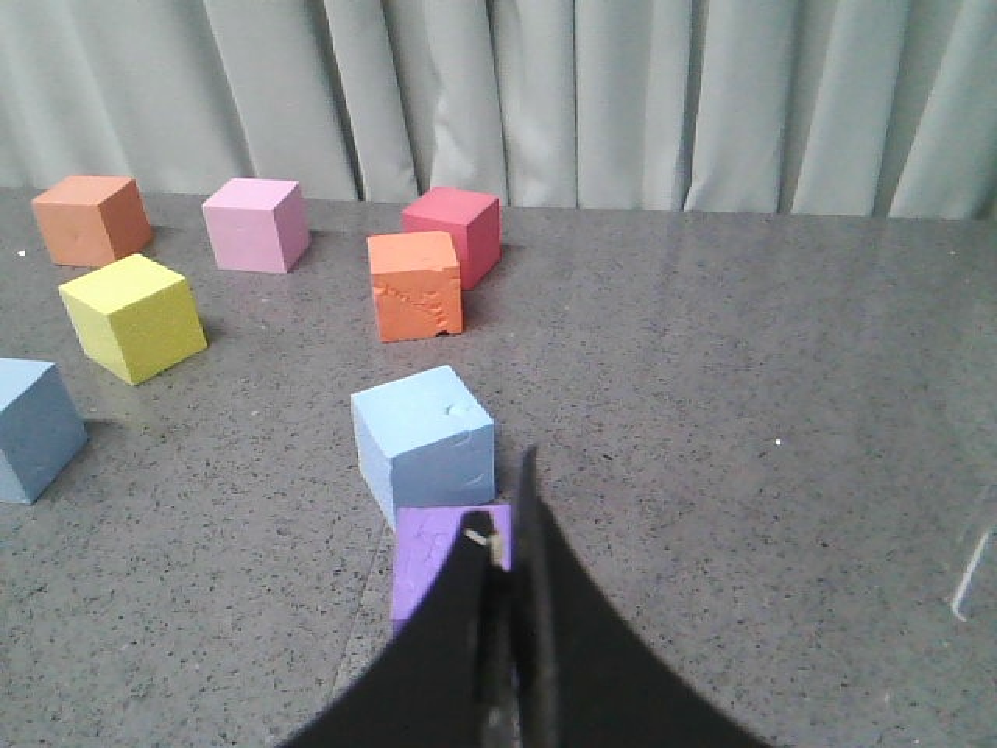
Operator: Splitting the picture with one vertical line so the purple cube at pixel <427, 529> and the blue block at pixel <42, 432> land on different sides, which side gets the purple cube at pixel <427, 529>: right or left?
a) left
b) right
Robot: b)
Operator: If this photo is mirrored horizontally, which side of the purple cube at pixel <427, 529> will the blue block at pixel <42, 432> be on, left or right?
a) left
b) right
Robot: b)
